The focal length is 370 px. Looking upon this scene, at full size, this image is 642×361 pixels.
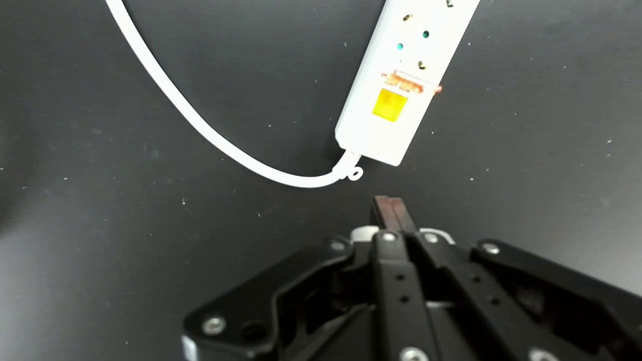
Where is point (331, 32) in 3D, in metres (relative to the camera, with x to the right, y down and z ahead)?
(0.007, -0.110, 0.270)

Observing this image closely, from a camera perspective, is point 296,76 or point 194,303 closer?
point 296,76

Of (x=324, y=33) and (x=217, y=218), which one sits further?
(x=217, y=218)

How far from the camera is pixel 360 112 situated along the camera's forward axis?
0.859 feet

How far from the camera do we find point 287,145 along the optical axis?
0.30 metres

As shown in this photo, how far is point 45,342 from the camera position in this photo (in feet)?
1.24

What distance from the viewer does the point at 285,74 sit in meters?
0.28

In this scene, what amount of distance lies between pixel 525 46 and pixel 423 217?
0.16 metres

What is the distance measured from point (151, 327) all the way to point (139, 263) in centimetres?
8.0

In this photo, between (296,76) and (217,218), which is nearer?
(296,76)

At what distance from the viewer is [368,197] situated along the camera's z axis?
0.33 meters

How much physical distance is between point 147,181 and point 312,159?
0.14m

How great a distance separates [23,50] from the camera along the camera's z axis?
0.865 feet

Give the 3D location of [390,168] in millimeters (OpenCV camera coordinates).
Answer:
(59, -12, 319)

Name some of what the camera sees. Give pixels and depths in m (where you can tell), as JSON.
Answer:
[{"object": "yellow-orange switch", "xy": [390, 104], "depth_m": 0.258}, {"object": "strip", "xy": [371, 116], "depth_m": 0.261}, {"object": "thick white cord", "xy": [200, 125]}]

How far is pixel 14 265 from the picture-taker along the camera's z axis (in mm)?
337

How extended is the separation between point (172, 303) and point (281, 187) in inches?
6.63

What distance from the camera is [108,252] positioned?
0.34 meters
